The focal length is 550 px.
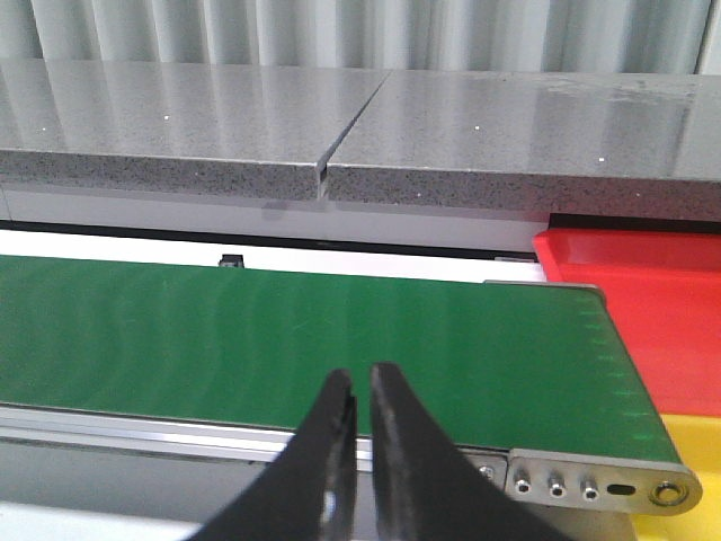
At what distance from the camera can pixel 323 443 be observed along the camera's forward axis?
8.2 centimetres

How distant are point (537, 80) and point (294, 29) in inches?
18.16

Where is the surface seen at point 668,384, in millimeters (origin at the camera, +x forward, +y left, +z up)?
(387, -215, -88)

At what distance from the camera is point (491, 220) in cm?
54.8

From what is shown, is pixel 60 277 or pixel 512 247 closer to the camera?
pixel 60 277

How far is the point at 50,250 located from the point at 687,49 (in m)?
1.062

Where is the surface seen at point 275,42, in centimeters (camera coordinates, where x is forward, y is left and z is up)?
(106.6, 15.6, 41.1)

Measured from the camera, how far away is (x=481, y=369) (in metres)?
0.300

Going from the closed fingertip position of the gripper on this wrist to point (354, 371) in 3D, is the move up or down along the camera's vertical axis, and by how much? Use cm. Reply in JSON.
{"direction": "down", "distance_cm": 2.9}

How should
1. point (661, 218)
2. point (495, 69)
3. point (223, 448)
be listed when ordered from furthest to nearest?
point (495, 69) → point (661, 218) → point (223, 448)

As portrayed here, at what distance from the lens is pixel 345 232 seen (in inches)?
22.87

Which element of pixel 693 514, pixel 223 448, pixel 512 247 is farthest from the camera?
pixel 512 247

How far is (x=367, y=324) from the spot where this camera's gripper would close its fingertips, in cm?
22.1

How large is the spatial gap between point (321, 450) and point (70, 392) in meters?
0.249

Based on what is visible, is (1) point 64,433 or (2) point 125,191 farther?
(2) point 125,191

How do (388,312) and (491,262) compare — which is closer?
(388,312)

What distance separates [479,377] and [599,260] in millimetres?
304

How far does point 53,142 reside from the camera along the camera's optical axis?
595 millimetres

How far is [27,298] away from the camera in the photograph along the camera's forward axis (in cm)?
36.1

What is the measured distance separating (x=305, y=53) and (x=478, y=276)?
0.713 m

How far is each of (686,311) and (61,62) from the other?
3.814ft

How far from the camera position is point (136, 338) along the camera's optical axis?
12.71 inches

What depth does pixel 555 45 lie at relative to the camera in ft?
3.393

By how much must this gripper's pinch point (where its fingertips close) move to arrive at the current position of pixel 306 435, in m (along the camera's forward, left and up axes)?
(-0.031, 0.011, 0.005)

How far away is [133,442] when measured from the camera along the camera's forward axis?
27.3 centimetres

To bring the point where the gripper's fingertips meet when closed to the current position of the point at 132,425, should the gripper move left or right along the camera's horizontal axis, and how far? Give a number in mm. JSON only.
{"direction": "left", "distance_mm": 111}

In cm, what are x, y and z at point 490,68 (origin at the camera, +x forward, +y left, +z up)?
(104.9, -25.1, 35.6)
